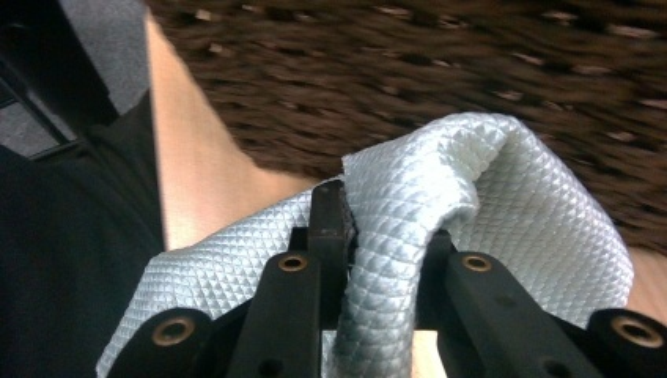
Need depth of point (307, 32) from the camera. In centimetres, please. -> 7.5 cm, roughly.
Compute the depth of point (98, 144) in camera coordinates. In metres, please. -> I'd estimate 0.266 m.
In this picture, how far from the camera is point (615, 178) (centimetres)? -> Around 9.3 cm.
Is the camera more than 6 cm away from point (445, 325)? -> Yes.
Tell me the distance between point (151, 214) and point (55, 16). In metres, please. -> That's roughly 0.207 m.
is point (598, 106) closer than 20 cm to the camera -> Yes.
